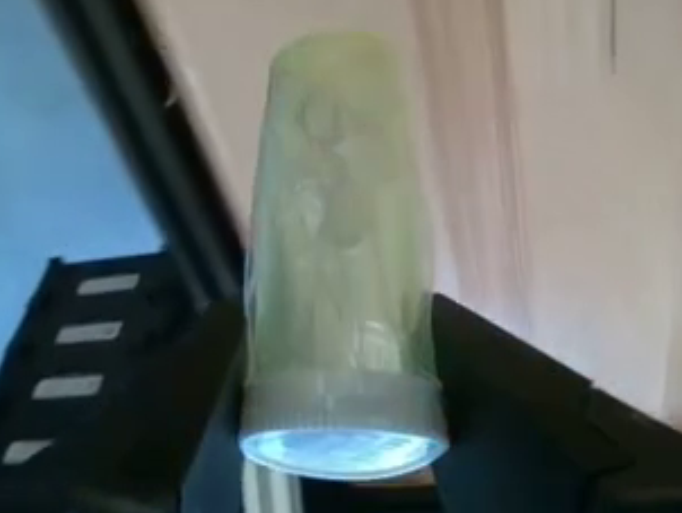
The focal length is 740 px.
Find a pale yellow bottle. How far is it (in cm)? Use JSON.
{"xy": [344, 421], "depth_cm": 8.4}
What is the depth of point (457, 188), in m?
0.229
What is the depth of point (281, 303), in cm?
9.5
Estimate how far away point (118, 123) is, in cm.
22.8
